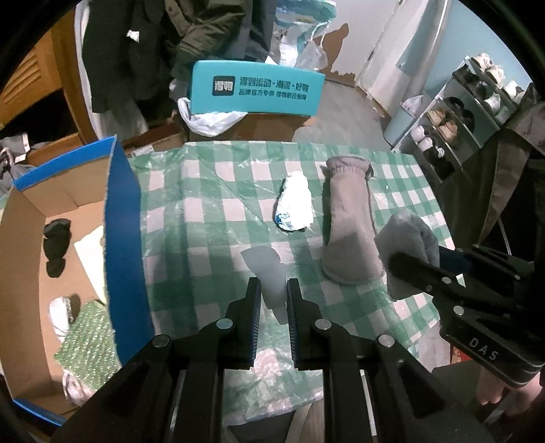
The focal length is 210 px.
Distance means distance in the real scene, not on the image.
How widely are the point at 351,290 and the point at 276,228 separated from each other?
147mm

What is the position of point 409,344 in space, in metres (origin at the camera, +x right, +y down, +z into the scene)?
(0.218, 0.180, 0.237)

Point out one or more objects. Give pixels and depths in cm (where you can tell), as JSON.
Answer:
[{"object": "teal box", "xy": [255, 88], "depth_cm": 41.9}, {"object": "long grey sock", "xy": [351, 225], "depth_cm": 29.1}, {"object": "open cardboard box", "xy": [124, 239], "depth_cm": 17.6}, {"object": "green dotted cloth", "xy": [89, 341]}]

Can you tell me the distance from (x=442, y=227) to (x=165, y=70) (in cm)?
80.5

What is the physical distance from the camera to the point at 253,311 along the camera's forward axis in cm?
9.1

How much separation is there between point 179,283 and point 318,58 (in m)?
0.65

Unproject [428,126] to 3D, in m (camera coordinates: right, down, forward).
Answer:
(0.898, -0.591, 0.830)

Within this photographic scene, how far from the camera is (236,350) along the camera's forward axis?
69 millimetres

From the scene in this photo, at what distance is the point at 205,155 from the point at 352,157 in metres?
0.24

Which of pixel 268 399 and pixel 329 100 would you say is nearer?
pixel 268 399

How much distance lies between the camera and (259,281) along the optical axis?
118mm

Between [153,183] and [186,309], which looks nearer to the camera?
[186,309]

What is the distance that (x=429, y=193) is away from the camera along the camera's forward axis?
415mm

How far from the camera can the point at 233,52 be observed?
36.7 centimetres

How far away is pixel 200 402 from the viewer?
40 millimetres

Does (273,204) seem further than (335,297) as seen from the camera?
Yes

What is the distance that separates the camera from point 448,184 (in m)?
0.65

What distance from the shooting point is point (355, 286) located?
29.4 cm
